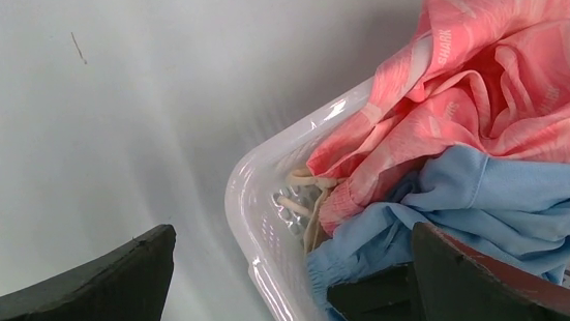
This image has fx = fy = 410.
From the wrist camera view, is the fabric @ 522,82 on the gripper's left side? Format: JSON
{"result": false}
Camera-to-fabric @ 522,82 range (millimetres)? Format: JSON
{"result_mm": 282}
